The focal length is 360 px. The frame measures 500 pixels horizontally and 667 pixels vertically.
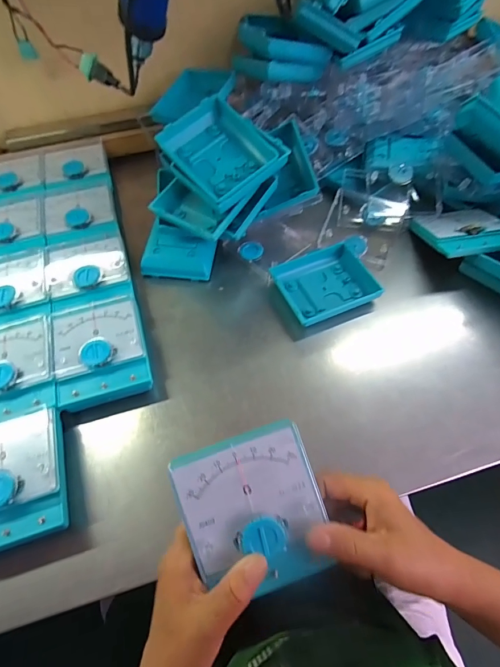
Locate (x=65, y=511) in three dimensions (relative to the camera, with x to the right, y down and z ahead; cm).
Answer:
(-16.6, 16.0, 31.1)

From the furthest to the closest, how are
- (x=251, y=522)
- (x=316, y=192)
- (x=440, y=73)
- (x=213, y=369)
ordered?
(x=440, y=73), (x=316, y=192), (x=213, y=369), (x=251, y=522)

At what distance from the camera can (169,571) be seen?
0.247 meters

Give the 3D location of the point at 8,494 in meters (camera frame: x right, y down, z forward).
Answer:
(-0.212, 0.141, 0.302)

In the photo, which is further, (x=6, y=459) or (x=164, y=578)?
(x=6, y=459)

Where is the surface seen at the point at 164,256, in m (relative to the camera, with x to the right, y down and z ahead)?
(-0.114, -0.101, 0.479)

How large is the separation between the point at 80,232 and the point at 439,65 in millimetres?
622

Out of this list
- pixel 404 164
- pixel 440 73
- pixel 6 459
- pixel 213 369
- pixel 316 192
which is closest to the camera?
pixel 6 459

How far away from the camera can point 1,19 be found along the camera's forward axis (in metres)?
0.515

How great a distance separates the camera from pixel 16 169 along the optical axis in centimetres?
55.0

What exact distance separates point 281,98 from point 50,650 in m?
1.488

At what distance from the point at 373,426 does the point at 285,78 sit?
49.9 centimetres

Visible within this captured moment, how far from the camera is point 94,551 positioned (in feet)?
1.050

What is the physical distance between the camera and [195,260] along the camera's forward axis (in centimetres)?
47.0

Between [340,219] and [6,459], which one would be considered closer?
[6,459]

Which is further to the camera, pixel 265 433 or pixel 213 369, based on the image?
pixel 213 369

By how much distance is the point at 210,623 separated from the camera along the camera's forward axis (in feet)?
0.725

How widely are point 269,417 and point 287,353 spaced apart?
0.274 feet

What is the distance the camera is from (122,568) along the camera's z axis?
12.31 inches

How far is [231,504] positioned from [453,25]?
710 mm

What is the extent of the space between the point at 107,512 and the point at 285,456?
198 mm

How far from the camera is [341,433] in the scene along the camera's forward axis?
0.372 m

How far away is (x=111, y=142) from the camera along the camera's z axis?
0.627 meters
